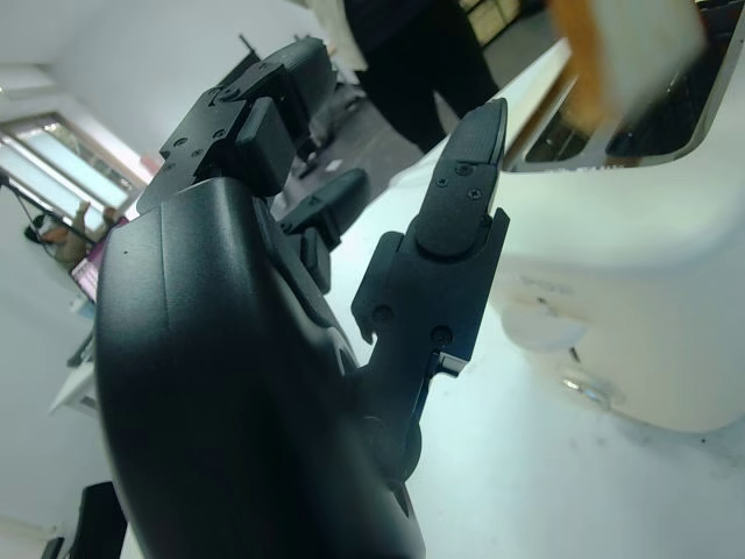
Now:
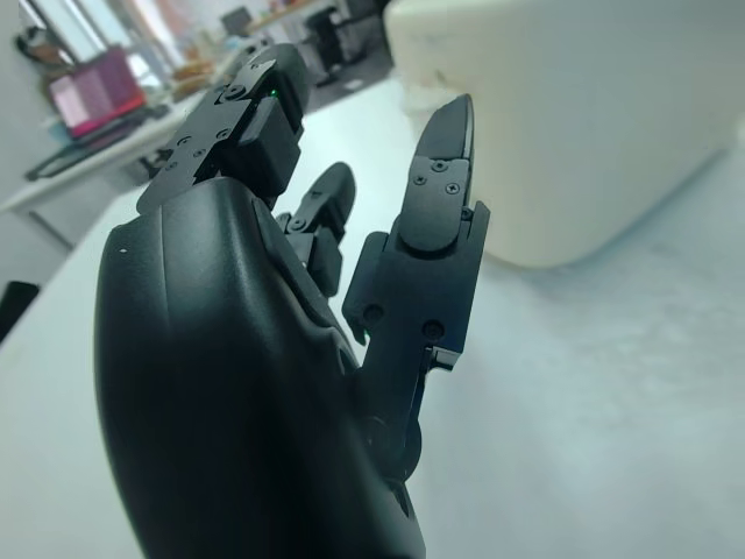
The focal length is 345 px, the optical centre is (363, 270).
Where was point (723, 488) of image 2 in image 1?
out of view
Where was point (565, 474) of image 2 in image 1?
out of view
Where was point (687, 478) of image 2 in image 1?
out of view
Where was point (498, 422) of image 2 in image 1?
out of view
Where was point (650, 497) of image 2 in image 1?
out of view
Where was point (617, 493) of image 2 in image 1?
out of view
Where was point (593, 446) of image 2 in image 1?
out of view
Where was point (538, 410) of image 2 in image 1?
out of view
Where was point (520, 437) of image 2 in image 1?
out of view
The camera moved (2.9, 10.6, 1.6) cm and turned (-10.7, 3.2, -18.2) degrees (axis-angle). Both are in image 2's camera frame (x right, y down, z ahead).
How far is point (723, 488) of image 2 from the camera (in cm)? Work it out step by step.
Match in image 1: out of view, so can't triangulate
Depth: about 11.7 cm
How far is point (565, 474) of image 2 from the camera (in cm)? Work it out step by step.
Match in image 1: out of view, so can't triangulate
Depth: about 14.0 cm
